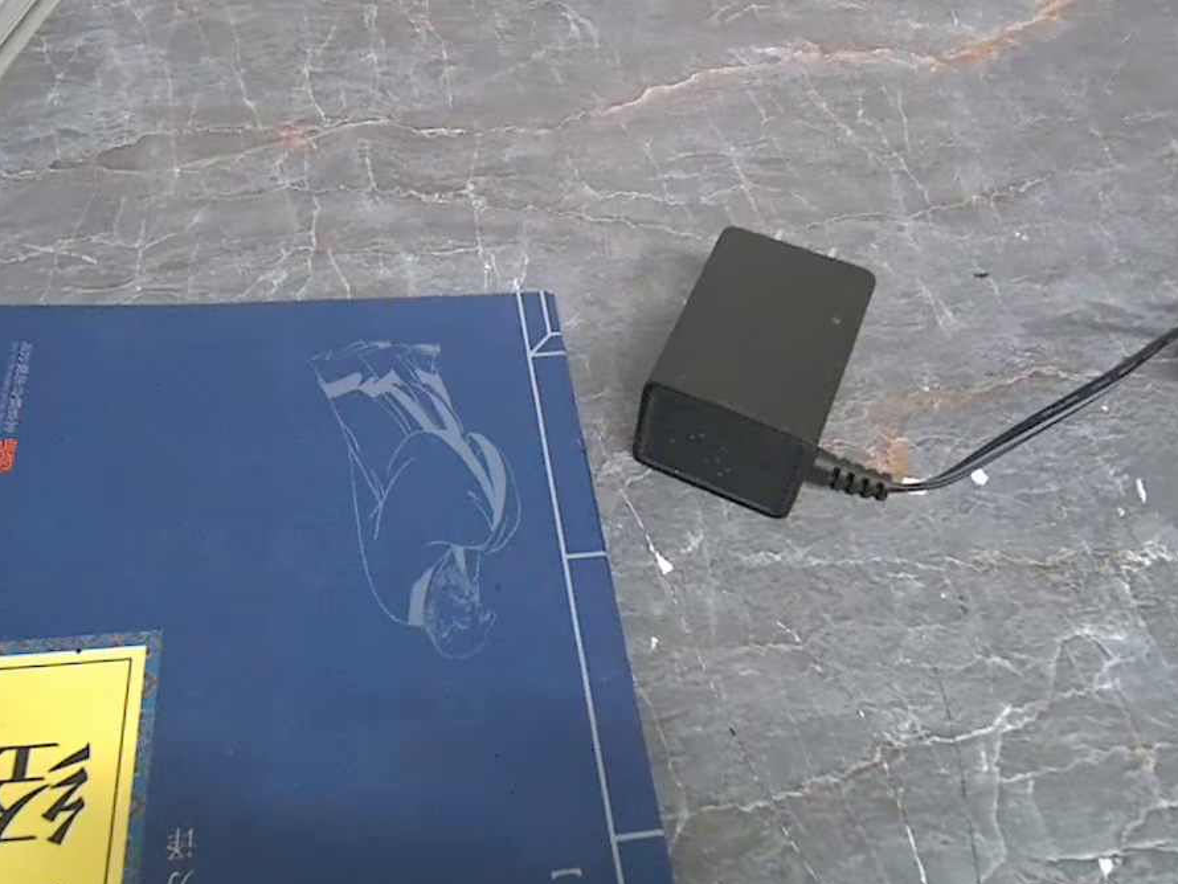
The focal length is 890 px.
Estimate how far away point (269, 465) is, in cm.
17.8
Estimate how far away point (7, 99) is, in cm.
27.5
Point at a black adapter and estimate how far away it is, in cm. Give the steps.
Pixel: (763, 339)
Edges: (706, 490), (791, 245)
Size in pixels = √((791 - 706)² + (490 - 245)²) = 259 px
Actual size ≈ 5.3 cm
Distance = focal length × actual size / size in pixels = 890 × 5.3 / 259 = 18.2 cm
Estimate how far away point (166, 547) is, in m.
0.167
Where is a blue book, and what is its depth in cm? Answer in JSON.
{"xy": [250, 741], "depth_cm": 14.9}
